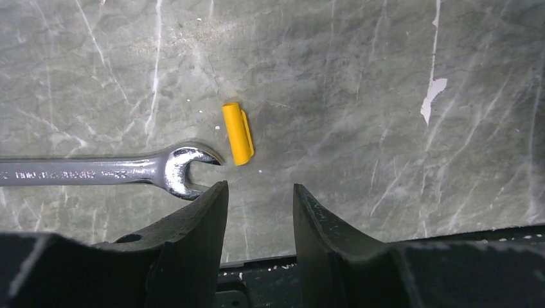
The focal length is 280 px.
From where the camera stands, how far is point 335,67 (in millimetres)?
181

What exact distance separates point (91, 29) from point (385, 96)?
192 mm

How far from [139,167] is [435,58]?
21.4 cm

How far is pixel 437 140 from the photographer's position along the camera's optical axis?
20.4cm

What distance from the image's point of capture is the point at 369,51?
0.179 m

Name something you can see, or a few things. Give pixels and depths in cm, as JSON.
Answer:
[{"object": "yellow plastic cap", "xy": [238, 133], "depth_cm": 18.5}]

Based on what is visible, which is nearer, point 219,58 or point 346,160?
point 219,58

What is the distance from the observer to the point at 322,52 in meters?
0.178

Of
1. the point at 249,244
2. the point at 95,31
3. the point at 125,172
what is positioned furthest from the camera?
the point at 249,244

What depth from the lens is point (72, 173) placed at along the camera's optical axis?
0.191 m

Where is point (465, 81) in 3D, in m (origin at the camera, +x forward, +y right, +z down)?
(0.189, 0.134, -0.052)

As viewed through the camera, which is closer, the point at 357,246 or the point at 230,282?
the point at 357,246

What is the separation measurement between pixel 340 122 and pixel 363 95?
0.077ft

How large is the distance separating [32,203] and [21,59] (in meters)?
0.104

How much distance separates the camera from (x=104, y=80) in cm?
17.6

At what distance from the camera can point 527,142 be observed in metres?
0.209

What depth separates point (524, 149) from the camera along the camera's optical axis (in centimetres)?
21.1

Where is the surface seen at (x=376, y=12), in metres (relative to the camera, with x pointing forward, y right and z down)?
(0.171, 0.065, -0.089)
